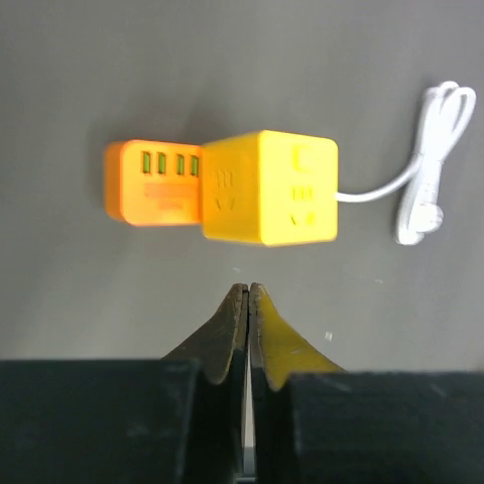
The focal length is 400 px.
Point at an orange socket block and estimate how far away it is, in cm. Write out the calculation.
Pixel: (150, 175)
Edges: (105, 183), (199, 183)
Size in pixels = 199 - 105 = 94 px
True size: about 5.5 cm
Distance = focal length * true size / size in pixels = 400 * 5.5 / 94 = 23.4 cm
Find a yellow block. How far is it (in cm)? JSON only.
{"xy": [268, 182], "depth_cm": 19.9}
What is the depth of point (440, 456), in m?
0.029
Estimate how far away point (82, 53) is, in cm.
22.4
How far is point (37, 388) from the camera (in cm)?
3.3
